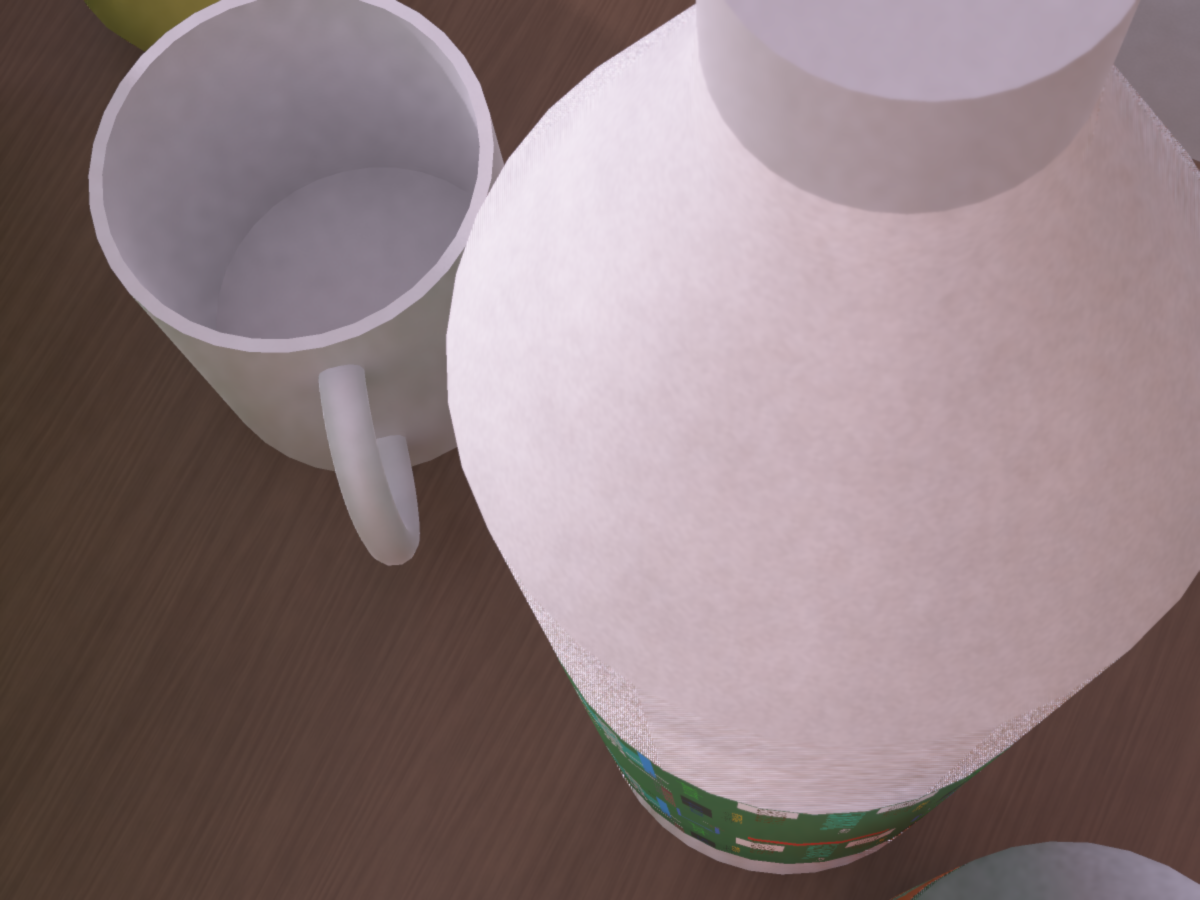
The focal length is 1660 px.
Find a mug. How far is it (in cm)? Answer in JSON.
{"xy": [305, 227], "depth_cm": 44.4}
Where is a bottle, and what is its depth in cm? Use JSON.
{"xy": [837, 400], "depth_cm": 13.5}
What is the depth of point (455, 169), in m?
0.433
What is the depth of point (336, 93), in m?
0.410
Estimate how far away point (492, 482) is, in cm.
17.4
